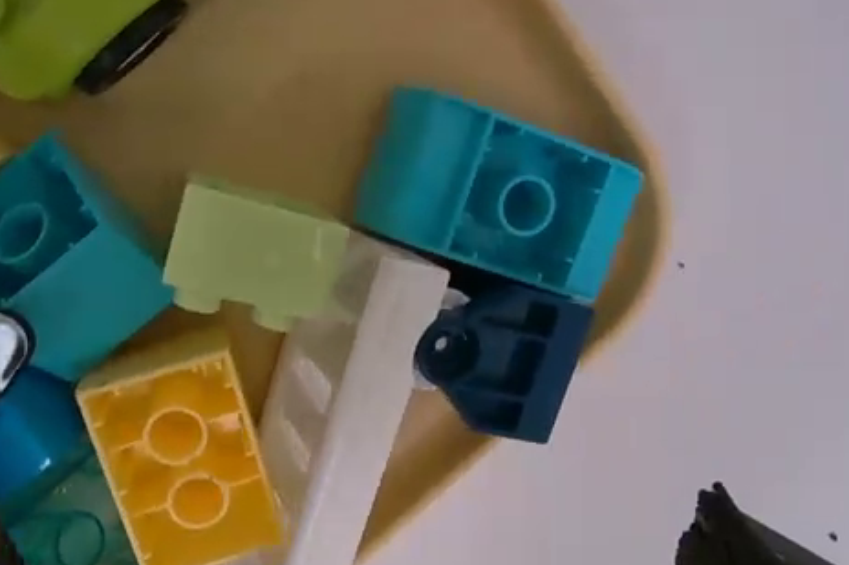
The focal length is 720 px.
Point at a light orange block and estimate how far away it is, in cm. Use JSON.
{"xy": [163, 408], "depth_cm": 14.9}
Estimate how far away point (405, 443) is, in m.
0.185
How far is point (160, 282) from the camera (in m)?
0.145
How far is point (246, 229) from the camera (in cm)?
13.5
